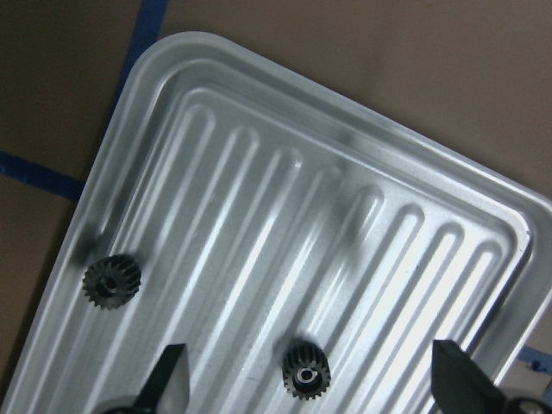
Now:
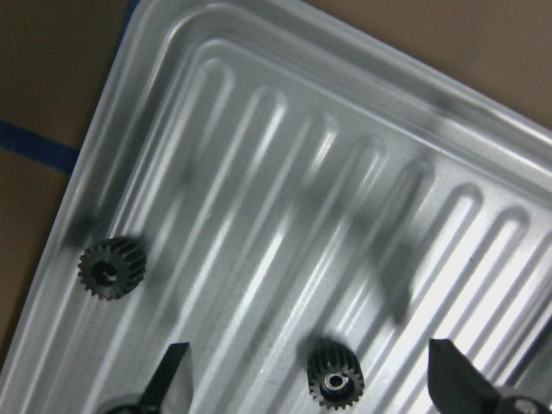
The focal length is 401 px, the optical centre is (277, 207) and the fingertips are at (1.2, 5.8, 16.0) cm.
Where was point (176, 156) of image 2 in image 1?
[167, 185]
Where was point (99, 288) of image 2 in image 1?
[101, 299]
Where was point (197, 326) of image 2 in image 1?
[186, 331]
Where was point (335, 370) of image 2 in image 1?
[305, 365]
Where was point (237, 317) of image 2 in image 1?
[221, 322]
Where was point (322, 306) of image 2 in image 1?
[293, 311]
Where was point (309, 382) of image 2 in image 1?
[283, 376]
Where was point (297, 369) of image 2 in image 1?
[273, 367]
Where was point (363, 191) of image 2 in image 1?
[325, 211]
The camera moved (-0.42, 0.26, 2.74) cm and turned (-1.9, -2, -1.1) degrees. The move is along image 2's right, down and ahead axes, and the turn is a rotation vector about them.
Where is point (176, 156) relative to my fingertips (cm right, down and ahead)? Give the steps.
In image 1: (167, 185)
Lens distortion: small
Without the rotation = (167, 185) rotated by (1.9, 2, 1.1) degrees = (182, 170)
Disparity in y = 170 − 156 = 14 px
Pixels from centre = 170 − 207 = -37 px
Depth = (focal length × move down − pixels from centre × move ahead) / disparity = (401 × 0.26 − (-37) × 2.74) / 14 = (104.26 − (-101.38)) / 14 = 205.64 / 14 = 14.7 cm
Right of the camera = (x − centre x) × depth / focal length = (176 − 277) × 14.7 / 401 = -3.7 cm
Down from the camera = (y − centre y) × depth / focal length = (156 − 207) × 14.7 / 401 = -1.9 cm
From the fingertips = (right, down, depth) − fingertips = (-3.7, -1.9, 14.7) − (1.2, 5.8, 16.0) = (-4.9, -7.7, -1.3) cm
Between the fingers? no
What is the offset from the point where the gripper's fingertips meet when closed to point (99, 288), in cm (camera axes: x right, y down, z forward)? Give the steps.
In image 1: (101, 299)
Lens distortion: small
Without the rotation = (101, 299) rotated by (1.9, 2, 1.1) degrees = (117, 281)
Disparity in x = 117 − 99 = 18 px
Pixels from centre = 117 − 277 = -160 px
Depth = (focal length × move right − pixels from centre × move ahead) / disparity = (401 × (-0.42) − (-160) × 2.74) / 18 = (-168.42 − (-438.4)) / 18 = 269.98 / 18 = 15.0 cm
Right of the camera = (x − centre x) × depth / focal length = (99 − 277) × 15.0 / 401 = -6.7 cm
Down from the camera = (y − centre y) × depth / focal length = (288 − 207) × 15.0 / 401 = 3.0 cm
From the fingertips = (right, down, depth) − fingertips = (-6.7, 3.0, 15.0) − (1.2, 5.8, 16.0) = (-7.9, -2.8, -1.0) cm
Between the fingers? no
